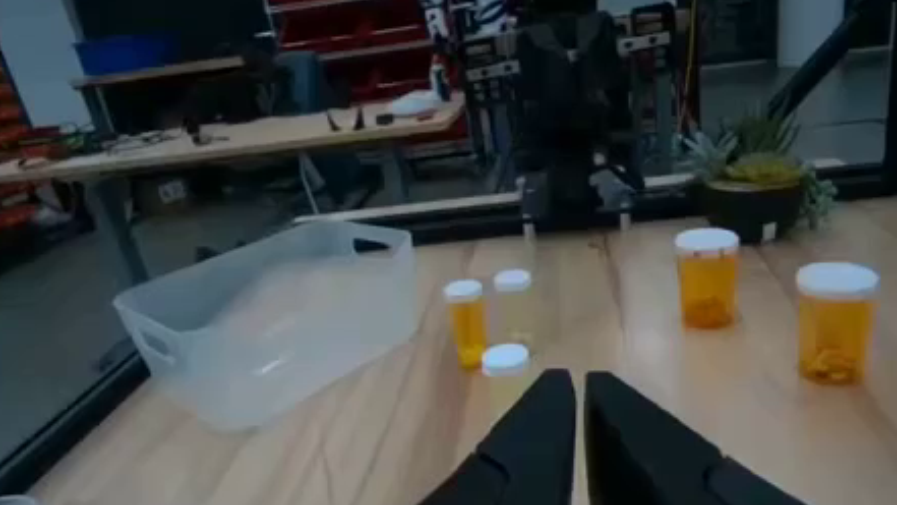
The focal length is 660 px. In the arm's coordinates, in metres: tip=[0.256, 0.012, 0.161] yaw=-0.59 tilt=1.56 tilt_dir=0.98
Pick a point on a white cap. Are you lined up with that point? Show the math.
White cap: at (832, 279)
Spot straight below the gripper: below the image
Offset right in the image ≈ 0.163 m
Offset up in the image ≈ 0.281 m
Image right, in the arm's axes = (cos(yaw), sin(yaw)) = (cos(-0.59), sin(-0.59)) = (0.831, -0.556)
Image up, in the arm's axes = (-sin(yaw), cos(yaw)) = (0.556, 0.831)
Move = offset right · image right + offset up · image up = 0.163 · (0.831, -0.556) + 0.281 · (0.556, 0.831) = (0.292, 0.143) m
Goal = tip + move = (0.256, 0.012) + (0.292, 0.143) = (0.548, 0.155) m
Length of the move = √(0.292² + 0.143²) = 0.325 m
Lined up (within 0.02 m)? 0.325 ≥ 0.02, so no
